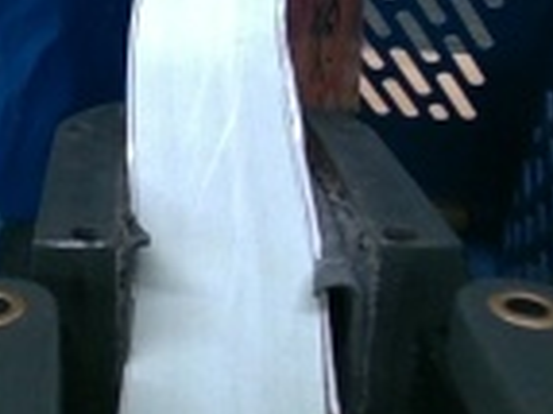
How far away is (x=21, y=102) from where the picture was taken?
6.43 inches

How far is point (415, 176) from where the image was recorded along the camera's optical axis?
0.357m

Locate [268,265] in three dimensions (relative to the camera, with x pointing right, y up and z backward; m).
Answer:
(-0.001, -0.005, -0.082)

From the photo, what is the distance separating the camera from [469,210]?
35.9 cm

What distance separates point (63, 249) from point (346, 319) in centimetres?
2.7

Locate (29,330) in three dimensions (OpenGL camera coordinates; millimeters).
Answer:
(-20, -10, -66)

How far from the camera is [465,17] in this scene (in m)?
0.283

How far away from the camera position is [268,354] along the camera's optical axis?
77mm

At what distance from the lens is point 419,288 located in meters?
0.078

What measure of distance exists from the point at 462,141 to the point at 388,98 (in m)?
0.034

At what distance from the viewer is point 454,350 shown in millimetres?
74

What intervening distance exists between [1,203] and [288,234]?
9.6 cm

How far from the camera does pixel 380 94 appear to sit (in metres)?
0.320

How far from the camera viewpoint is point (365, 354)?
0.080m

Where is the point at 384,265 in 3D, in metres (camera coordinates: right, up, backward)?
(0.009, -0.005, -0.077)

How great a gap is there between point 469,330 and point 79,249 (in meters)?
0.033
